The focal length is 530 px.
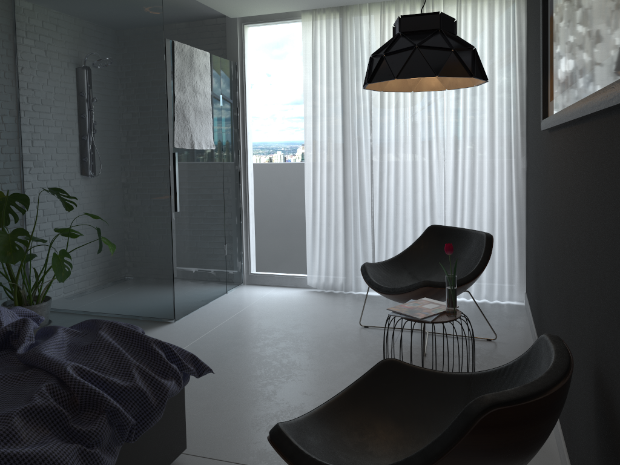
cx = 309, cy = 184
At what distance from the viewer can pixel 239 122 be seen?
5.02 metres

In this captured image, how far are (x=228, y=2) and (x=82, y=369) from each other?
3377 millimetres

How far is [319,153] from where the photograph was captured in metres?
4.78

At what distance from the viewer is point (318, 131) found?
477cm

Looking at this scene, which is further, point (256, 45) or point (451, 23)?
point (256, 45)

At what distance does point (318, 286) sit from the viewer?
4.81 metres

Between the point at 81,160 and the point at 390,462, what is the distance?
134 inches

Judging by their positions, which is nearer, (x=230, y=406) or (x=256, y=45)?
(x=230, y=406)

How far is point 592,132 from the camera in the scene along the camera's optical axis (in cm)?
153

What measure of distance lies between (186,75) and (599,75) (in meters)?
3.27

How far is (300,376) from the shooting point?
2.99 m

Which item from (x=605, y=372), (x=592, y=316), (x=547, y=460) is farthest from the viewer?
(x=547, y=460)

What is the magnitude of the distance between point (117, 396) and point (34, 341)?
1.58 feet

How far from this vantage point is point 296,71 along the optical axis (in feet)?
16.1

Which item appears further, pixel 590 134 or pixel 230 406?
pixel 230 406

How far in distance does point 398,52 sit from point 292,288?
9.85 ft

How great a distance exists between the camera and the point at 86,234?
4.21m

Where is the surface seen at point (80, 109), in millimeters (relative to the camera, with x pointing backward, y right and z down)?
(-4157, -1786, -582)

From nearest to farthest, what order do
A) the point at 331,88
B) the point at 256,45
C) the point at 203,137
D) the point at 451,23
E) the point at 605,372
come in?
the point at 605,372
the point at 451,23
the point at 203,137
the point at 331,88
the point at 256,45

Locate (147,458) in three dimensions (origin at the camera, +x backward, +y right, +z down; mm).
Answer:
(-1962, -597, 1003)

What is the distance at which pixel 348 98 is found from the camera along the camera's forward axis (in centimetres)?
467

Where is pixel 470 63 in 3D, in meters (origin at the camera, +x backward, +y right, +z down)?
(-2.42, 0.73, -0.55)

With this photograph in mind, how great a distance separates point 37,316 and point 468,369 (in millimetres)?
2081
